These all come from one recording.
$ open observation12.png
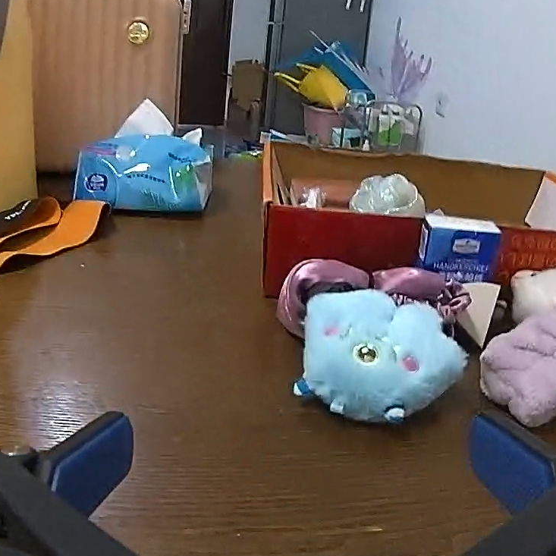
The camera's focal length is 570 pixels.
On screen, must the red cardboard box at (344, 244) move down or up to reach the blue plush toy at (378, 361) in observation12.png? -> Down.
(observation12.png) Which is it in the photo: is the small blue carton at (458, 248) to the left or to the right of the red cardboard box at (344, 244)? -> Right.
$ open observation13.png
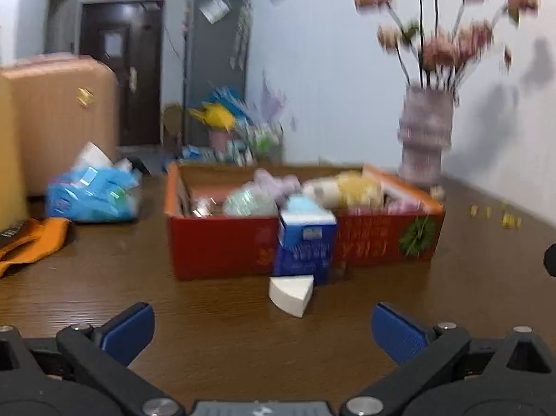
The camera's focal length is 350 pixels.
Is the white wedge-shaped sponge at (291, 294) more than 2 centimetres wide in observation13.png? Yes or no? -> Yes.
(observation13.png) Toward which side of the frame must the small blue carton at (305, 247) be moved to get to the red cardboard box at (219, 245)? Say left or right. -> Left.
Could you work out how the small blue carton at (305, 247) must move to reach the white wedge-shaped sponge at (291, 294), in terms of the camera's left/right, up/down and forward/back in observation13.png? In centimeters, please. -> 1.5 centimetres to the left, 4.1 centimetres down and 2.1 centimetres back.
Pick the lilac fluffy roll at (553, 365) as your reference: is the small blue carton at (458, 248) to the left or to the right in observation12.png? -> Left.
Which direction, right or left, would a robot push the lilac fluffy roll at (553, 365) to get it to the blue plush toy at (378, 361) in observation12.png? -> Left.
